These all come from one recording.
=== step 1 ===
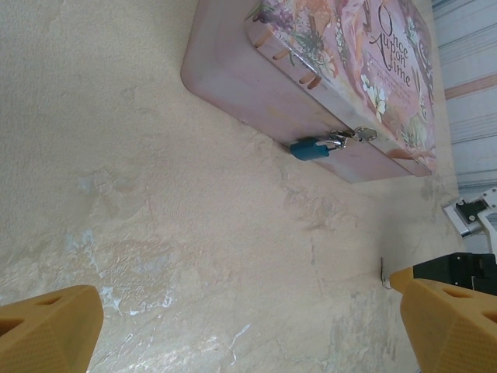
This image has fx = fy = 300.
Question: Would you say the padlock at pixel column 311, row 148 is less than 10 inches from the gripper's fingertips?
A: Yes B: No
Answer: A

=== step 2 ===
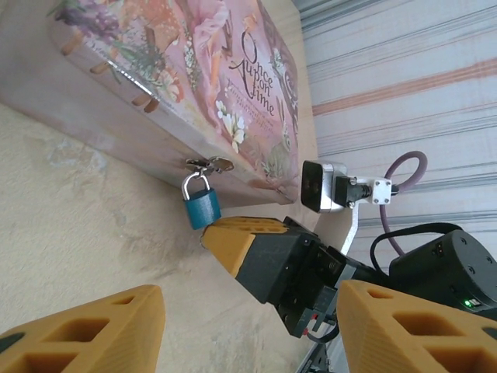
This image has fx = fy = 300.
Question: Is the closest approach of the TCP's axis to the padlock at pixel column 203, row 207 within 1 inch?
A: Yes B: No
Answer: B

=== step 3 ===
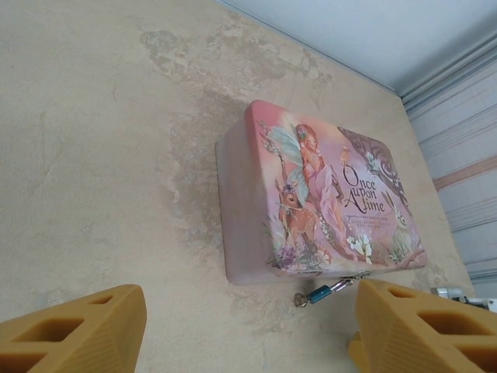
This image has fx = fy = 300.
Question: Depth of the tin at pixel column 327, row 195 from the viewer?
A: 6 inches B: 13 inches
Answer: B

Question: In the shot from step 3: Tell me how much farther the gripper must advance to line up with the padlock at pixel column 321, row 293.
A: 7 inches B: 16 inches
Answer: A

